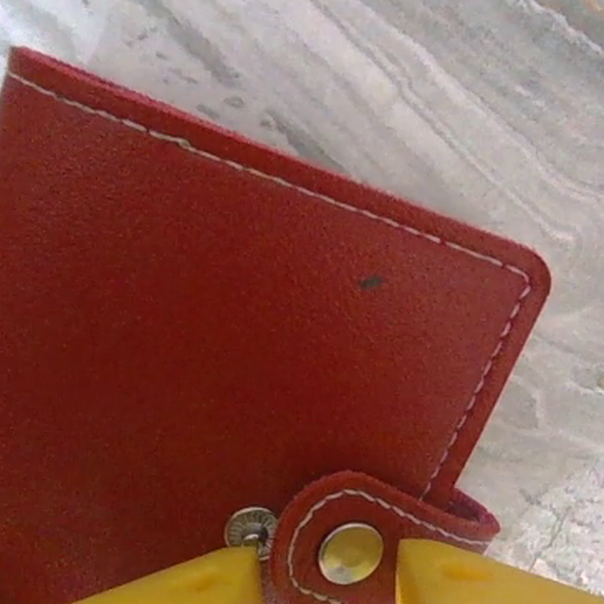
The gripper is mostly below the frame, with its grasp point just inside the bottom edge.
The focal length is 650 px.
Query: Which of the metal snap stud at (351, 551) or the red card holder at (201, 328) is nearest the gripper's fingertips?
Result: the metal snap stud
